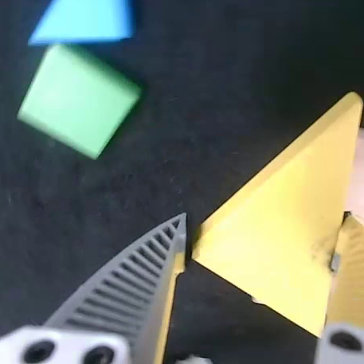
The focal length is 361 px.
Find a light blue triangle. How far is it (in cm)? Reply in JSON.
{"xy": [86, 13], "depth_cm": 12.3}
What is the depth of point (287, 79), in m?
0.136
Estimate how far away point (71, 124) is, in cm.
14.4
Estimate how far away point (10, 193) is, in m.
0.177
